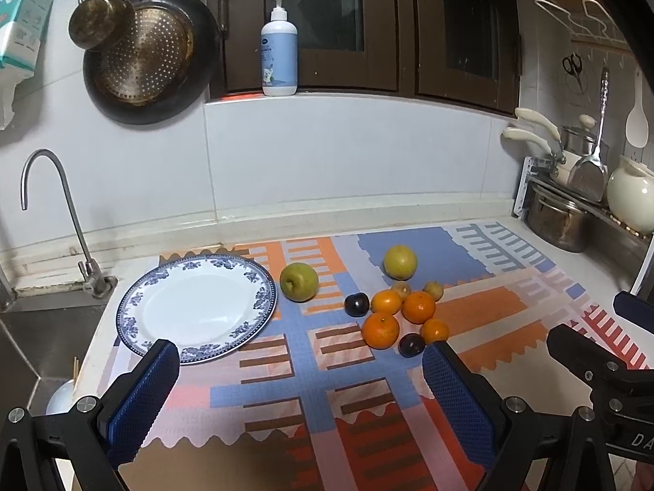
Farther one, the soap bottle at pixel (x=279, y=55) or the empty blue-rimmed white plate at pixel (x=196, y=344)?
soap bottle

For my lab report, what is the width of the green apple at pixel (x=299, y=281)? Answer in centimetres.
4.9

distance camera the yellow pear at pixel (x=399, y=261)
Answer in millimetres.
392

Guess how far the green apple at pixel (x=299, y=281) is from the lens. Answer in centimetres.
35.7

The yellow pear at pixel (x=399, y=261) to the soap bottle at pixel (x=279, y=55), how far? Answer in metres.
0.366

